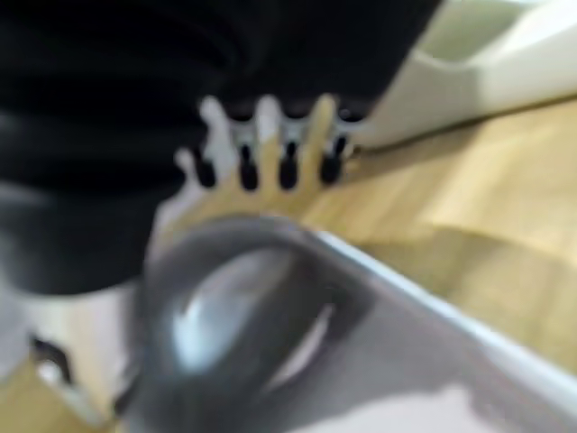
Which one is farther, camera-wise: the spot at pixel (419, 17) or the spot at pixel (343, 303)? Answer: The spot at pixel (343, 303) is farther.
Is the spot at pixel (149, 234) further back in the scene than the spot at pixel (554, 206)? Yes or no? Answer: no
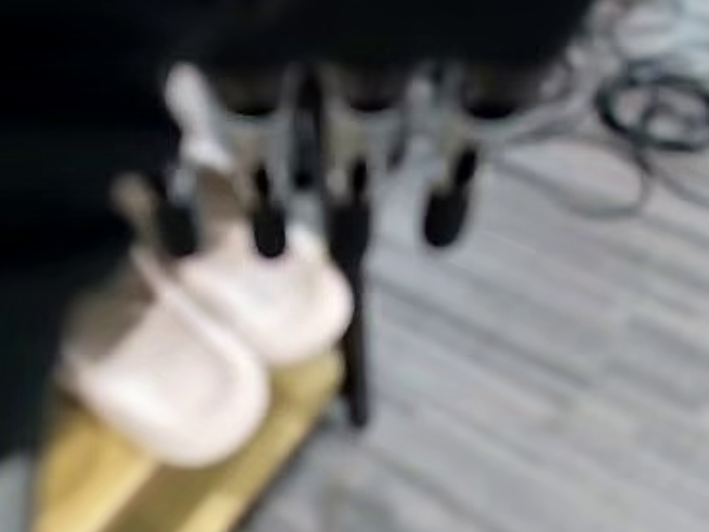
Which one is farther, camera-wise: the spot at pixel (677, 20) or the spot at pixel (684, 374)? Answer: The spot at pixel (677, 20) is farther.
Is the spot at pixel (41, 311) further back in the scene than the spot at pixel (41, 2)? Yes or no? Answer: yes
